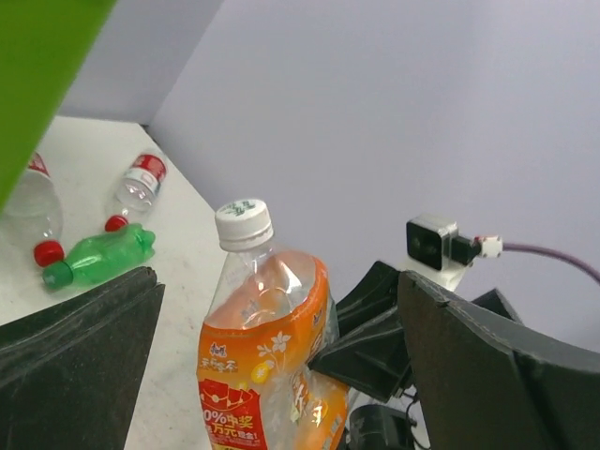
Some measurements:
**If the green bottle near (112, 252) gets towed away from the middle of the image, which side goes first, right or left?**
left

**To slide the white cap near (244, 225) horizontally in the image until it touches the green bottle near (112, 252), which way does the white cap near (244, 225) move, right or left?**
left

**Pulled directly away from the camera, would the white cap near (244, 225) lead the way ahead of the green bottle near (112, 252)?**
no

